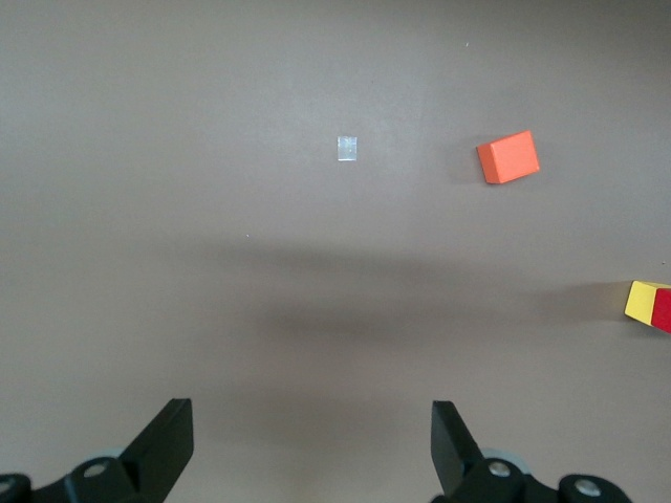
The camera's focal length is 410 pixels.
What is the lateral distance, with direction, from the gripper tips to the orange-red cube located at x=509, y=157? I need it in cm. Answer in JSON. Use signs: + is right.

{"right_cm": 21.1}

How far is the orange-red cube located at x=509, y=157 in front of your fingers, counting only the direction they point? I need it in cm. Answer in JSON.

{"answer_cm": 32.9}

